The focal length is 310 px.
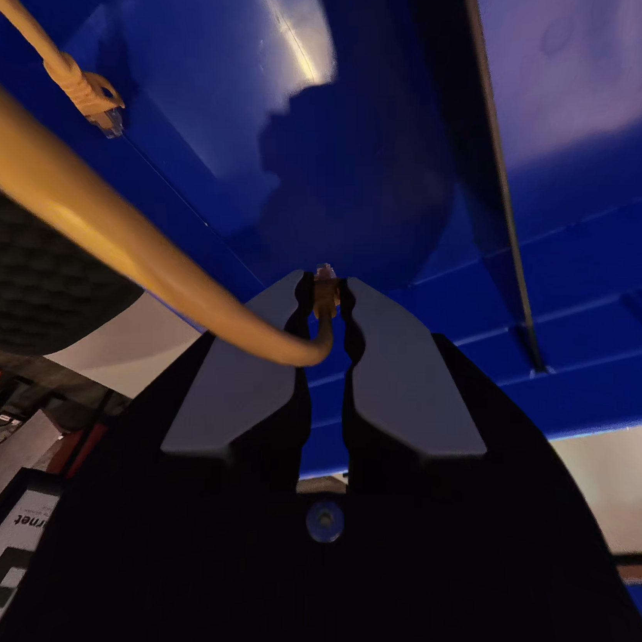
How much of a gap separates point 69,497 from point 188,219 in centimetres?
14.0

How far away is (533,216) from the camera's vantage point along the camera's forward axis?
0.529ft

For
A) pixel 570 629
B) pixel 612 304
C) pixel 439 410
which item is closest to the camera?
pixel 570 629

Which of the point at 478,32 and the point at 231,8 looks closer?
the point at 478,32

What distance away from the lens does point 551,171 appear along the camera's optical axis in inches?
5.70

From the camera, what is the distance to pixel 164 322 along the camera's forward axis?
24.2 cm

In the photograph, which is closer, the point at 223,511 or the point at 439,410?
the point at 223,511

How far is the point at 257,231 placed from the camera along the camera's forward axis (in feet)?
0.582

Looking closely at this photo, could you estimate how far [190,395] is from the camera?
0.075m

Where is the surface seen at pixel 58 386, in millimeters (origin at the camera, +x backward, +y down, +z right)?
(-1727, 337, -1405)

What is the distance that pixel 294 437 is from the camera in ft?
0.240

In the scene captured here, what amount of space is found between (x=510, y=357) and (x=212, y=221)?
0.558ft

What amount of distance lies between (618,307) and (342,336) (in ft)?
0.457

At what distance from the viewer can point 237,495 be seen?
54 millimetres

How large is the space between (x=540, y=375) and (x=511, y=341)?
0.020 metres

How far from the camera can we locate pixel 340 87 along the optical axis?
0.407 ft

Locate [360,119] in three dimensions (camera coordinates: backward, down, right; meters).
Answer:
(-0.133, -0.090, 0.017)

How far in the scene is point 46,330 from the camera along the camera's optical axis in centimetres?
22.6

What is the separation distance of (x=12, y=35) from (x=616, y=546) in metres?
1.492

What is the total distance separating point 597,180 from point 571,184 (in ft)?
0.039

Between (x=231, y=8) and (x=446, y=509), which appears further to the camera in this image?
(x=231, y=8)

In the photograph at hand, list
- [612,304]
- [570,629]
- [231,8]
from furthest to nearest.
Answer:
[612,304], [231,8], [570,629]

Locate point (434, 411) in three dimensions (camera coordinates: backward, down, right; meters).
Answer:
(-0.071, 0.020, 0.026)
